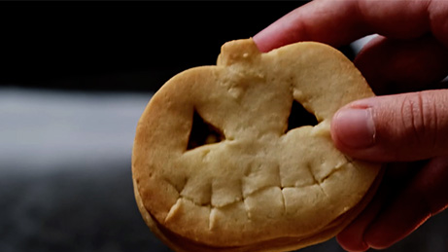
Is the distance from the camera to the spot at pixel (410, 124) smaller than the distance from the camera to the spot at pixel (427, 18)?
yes
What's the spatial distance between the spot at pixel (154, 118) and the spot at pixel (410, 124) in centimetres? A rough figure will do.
about 8 cm
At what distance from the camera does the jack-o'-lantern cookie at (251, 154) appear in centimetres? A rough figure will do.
about 33 cm
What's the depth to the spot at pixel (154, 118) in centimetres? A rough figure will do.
about 33 cm
